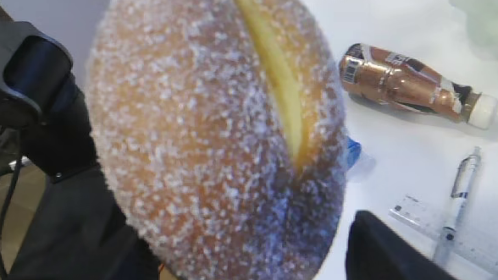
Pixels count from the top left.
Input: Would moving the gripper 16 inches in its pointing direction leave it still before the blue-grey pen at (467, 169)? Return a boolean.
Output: False
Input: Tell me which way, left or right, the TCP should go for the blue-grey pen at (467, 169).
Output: Right
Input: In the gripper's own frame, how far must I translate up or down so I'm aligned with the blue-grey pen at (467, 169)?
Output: Down 4.9 inches
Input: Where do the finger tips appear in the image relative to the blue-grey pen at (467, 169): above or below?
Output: Below
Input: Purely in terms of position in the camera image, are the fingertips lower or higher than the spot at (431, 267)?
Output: Higher
